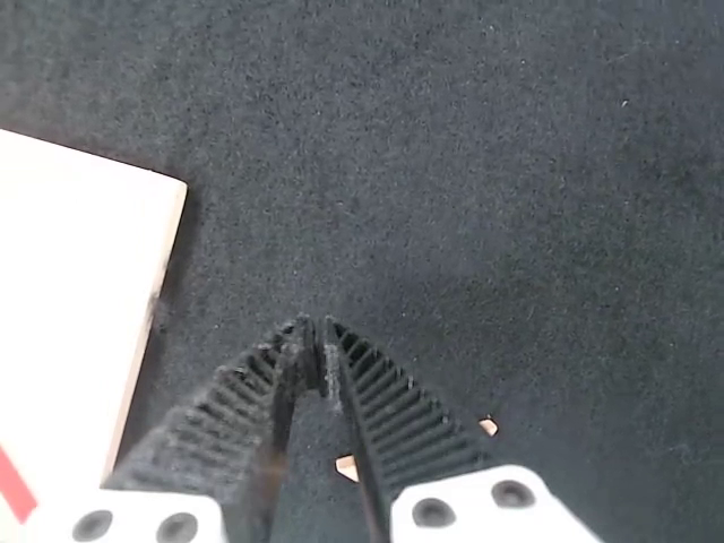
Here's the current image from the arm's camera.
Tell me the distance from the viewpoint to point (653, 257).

16.2 centimeters

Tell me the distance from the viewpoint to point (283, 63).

15.4 centimeters

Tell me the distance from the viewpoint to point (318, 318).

15.4 centimeters

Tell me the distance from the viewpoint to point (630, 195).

16.1 centimeters

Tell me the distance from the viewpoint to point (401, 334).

15.6 centimeters

